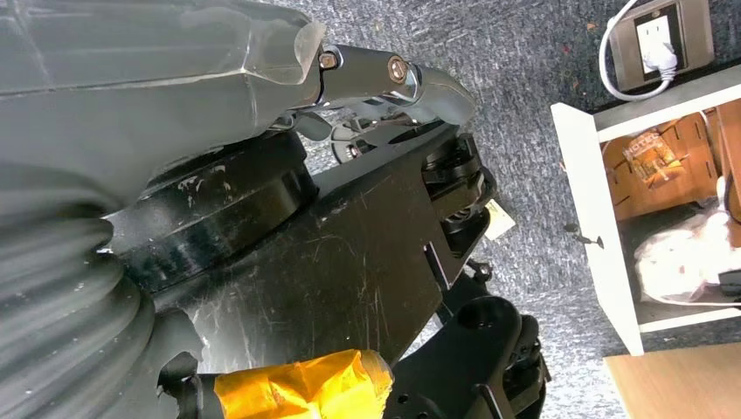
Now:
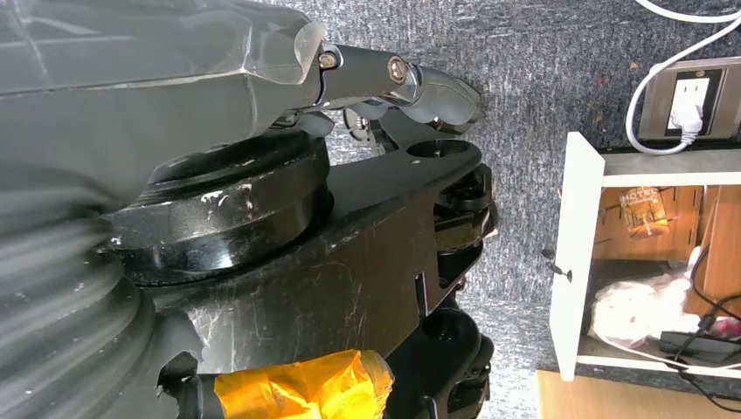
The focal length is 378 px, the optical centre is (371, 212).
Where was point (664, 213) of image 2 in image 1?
[673, 154]
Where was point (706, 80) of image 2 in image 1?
[664, 18]
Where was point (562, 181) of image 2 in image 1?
[561, 153]
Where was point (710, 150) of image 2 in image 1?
[694, 80]
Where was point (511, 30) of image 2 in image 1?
[465, 30]
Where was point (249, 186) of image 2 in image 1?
[222, 167]
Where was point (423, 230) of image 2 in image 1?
[417, 197]
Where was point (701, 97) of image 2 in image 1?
[665, 34]
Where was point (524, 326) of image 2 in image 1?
[575, 314]
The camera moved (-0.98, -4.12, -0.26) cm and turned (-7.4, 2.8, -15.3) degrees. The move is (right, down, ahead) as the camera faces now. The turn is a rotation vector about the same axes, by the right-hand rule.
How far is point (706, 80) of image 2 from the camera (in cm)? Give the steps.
Match in image 1: (664, 18)
Lens distortion: small
Corrected for the turn = (664, 18) rotated by (7.4, -2.8, 15.3) degrees = (700, 49)
Parallax in y = 49 - 80 = -31 px
Pixels from centre = 49 - 212 = -163 px
Depth = (focal length · move down - pixels from centre · move ahead) / parallax = (378 · (-4.12) - (-163) · (-0.26)) / (-31) = (-1557.36 - 42.38) / (-31) = -1599.74 / (-31) = 51.6 cm
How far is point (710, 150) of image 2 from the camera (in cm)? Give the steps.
Match in image 1: (694, 80)
Lens distortion: small
Corrected for the turn = (694, 80) rotated by (7.4, -2.8, 15.3) degrees = (704, 120)
Parallax in y = 120 - 150 = -30 px
Pixels from centre = 120 - 212 = -92 px
Depth = (focal length · move down - pixels from centre · move ahead) / parallax = (378 · (-4.12) - (-92) · (-0.26)) / (-30) = (-1557.36 - 23.92) / (-30) = -1581.28 / (-30) = 52.7 cm
